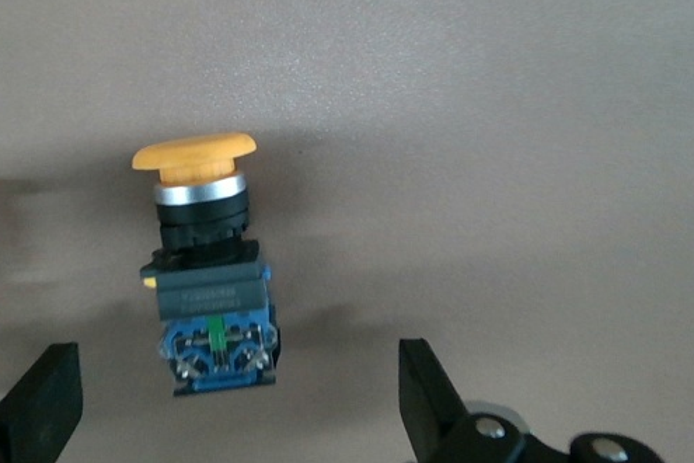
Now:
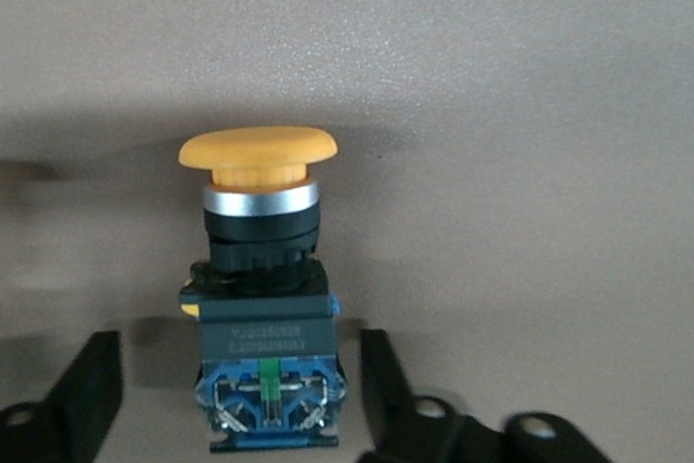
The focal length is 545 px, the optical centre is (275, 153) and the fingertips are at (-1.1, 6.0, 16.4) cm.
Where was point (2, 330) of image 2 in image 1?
[4, 319]
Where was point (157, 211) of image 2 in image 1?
[123, 210]
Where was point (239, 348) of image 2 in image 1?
[189, 309]
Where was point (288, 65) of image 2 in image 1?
[219, 85]
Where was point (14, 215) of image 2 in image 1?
[9, 223]
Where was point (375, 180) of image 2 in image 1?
[300, 172]
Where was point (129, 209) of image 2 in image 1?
[101, 211]
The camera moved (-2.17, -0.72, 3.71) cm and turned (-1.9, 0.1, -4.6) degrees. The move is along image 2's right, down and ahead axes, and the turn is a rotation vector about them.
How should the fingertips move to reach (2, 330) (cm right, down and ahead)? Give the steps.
Same point in image 1: (4, 319)
Lens distortion: small
Corrected for the turn = (4, 319) rotated by (1.9, -0.1, 4.6) degrees = (-6, 278)
Shift in y = 278 - 330 = -52 px
Pixels from centre = 278 - 153 = 125 px
Depth = (focal length * move down - pixels from centre * move ahead) / shift = (545 * (-0.72) - 125 * 3.71) / (-52) = (-392.4 - 463.75) / (-52) = -856.15 / (-52) = 16.5 cm
Right of the camera = (x - centre x) * depth / focal length = (2 - 275) * 16.5 / 545 = -8.3 cm
Down from the camera = (y - centre y) * depth / focal length = (330 - 153) * 16.5 / 545 = 5.4 cm
From the fingertips = (right, down, depth) - fingertips = (-8.3, 5.4, 16.5) - (-1.1, 6.0, 16.4) = (-7.2, -0.6, 0.1) cm
Between the fingers? no
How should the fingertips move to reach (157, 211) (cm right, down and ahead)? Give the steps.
Same point in image 1: (123, 210)
Lens distortion: small
Corrected for the turn = (123, 210) rotated by (1.9, -0.1, 4.6) degrees = (119, 179)
Shift in x = 119 - 157 = -38 px
Pixels from centre = 119 - 275 = -156 px
Depth = (focal length * move right - pixels from centre * move ahead) / shift = (545 * (-2.17) - (-156) * 3.71) / (-38) = (-1182.65 - (-578.76)) / (-38) = -603.89 / (-38) = 15.9 cm
Right of the camera = (x - centre x) * depth / focal length = (157 - 275) * 15.9 / 545 = -3.4 cm
Down from the camera = (y - centre y) * depth / focal length = (211 - 153) * 15.9 / 545 = 1.7 cm
From the fingertips = (right, down, depth) - fingertips = (-3.4, 1.7, 15.9) - (-1.1, 6.0, 16.4) = (-2.3, -4.3, -0.5) cm
Between the fingers? no
